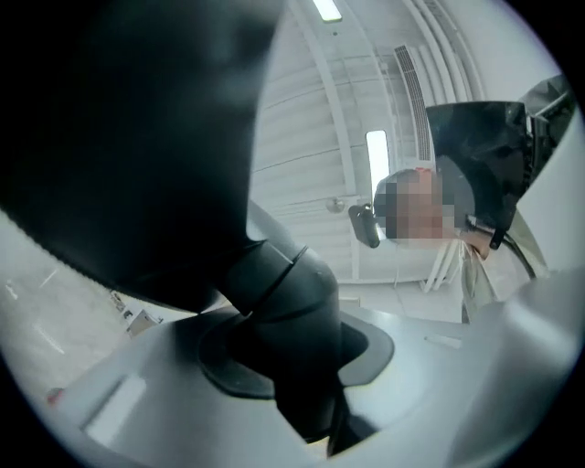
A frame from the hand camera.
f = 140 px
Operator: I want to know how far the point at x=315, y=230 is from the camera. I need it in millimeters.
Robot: 1926 millimeters.
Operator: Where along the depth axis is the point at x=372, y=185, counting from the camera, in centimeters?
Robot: 113.3 centimeters.
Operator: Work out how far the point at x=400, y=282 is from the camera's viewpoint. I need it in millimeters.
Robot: 1888 millimeters.
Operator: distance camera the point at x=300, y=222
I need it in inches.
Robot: 75.9 inches.
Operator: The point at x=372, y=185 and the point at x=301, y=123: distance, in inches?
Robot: 38.7 inches.
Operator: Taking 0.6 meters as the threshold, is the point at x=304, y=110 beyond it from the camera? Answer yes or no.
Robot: Yes.
